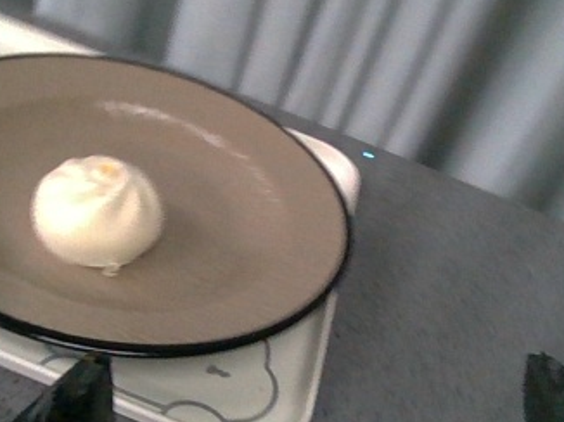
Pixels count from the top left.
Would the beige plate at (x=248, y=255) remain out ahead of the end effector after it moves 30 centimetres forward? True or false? false
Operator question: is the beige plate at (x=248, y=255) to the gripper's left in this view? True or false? true
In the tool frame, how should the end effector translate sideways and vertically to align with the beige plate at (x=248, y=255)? left 1.0 centimetres and down 12.4 centimetres
